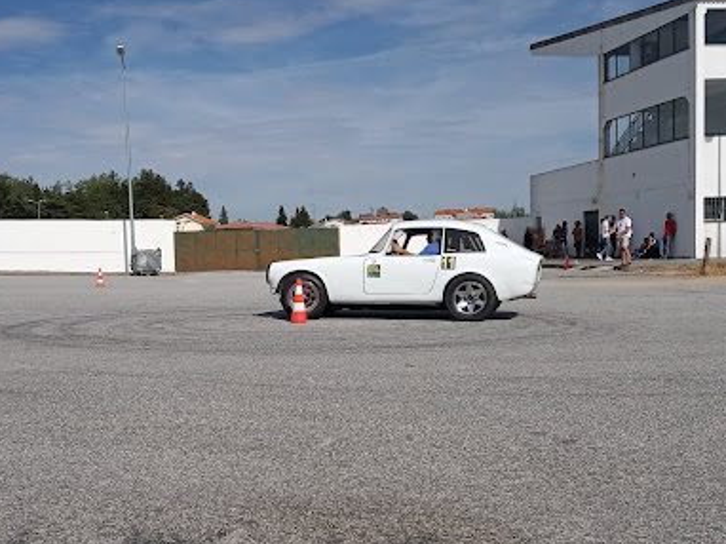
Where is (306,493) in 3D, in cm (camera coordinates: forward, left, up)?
(478, 30, -117)

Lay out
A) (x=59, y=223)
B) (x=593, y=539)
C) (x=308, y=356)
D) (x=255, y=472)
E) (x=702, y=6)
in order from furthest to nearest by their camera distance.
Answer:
1. (x=59, y=223)
2. (x=702, y=6)
3. (x=308, y=356)
4. (x=255, y=472)
5. (x=593, y=539)

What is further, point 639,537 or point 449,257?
point 449,257

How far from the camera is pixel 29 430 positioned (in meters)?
6.19

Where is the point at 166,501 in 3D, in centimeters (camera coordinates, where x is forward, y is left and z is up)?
(460, 101, -118)

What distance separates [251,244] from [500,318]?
30612 millimetres

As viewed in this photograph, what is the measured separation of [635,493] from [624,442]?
1.24m

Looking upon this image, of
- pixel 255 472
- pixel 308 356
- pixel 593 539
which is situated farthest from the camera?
pixel 308 356

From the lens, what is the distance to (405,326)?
13.6 metres

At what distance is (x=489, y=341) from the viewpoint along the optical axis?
11.7m

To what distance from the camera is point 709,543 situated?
161 inches

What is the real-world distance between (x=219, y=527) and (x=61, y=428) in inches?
101

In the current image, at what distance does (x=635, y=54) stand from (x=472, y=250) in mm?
30887

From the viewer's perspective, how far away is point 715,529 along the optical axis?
427 cm

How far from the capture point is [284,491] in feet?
15.8

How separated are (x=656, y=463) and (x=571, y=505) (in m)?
1.11

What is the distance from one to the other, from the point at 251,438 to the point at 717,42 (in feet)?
117

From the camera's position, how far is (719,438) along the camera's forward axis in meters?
6.17

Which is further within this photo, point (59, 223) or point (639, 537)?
point (59, 223)

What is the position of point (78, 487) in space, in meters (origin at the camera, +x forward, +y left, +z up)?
(4.80, 1.53, -1.16)

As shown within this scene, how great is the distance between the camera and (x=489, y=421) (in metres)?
6.71

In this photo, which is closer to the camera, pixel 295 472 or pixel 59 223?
pixel 295 472

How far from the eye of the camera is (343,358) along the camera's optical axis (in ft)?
32.9
